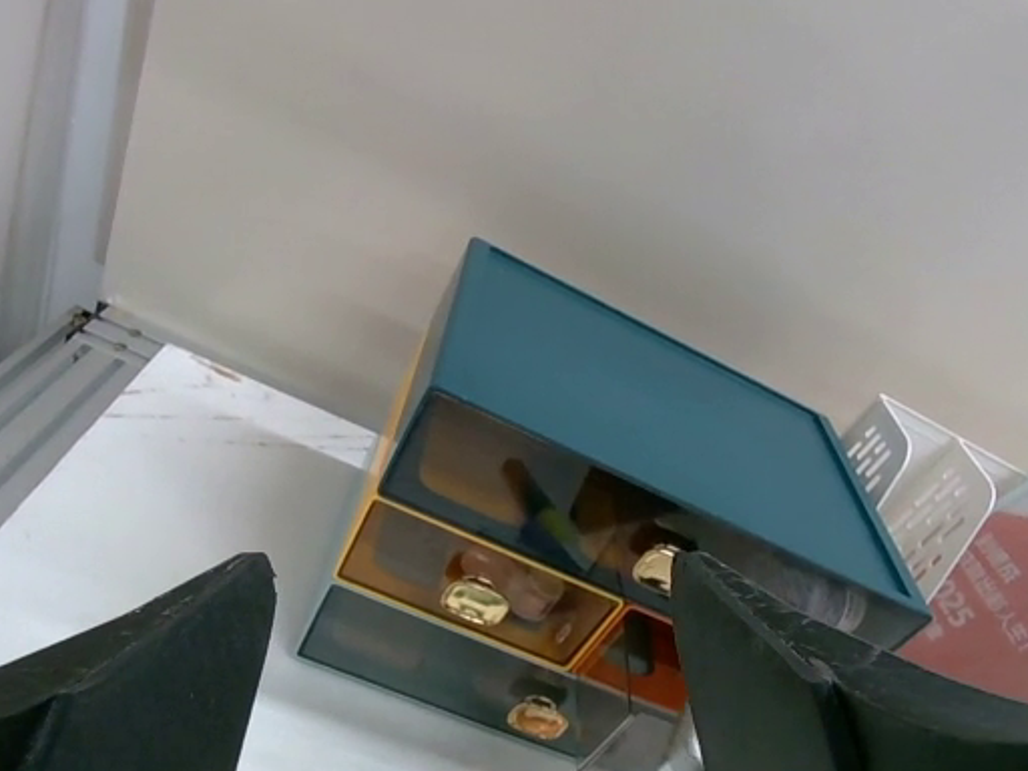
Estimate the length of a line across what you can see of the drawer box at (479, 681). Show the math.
Actual size ≈ 19.0 cm
Endpoints: (316, 618), (576, 719)
Size in pixels = sqrt((576 - 316)^2 + (719 - 618)^2) = 279 px
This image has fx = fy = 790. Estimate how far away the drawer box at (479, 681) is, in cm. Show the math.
Distance = focal length * actual size / size in pixels = 790 * 19.0 / 279 = 53.8 cm
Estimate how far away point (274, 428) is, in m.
0.688
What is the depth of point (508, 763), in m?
0.535
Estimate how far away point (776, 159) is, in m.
0.620
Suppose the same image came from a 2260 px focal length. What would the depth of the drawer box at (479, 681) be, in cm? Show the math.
Distance = focal length * actual size / size in pixels = 2260 * 19.0 / 279 = 153.9 cm
